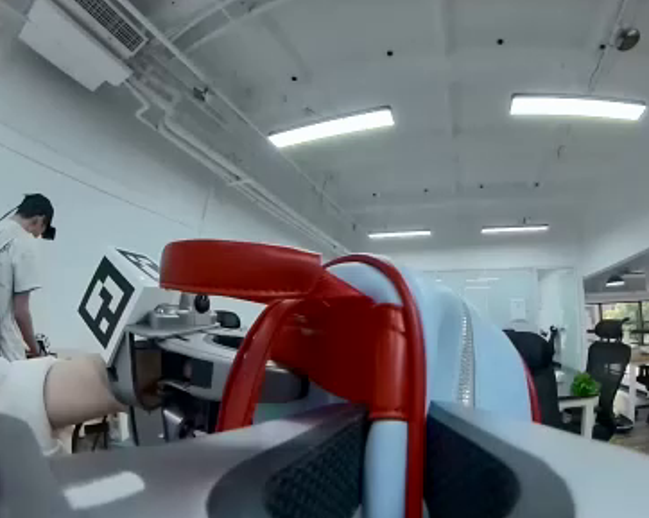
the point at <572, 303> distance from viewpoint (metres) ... 4.12
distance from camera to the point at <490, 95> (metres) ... 2.44
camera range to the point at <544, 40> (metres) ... 1.55
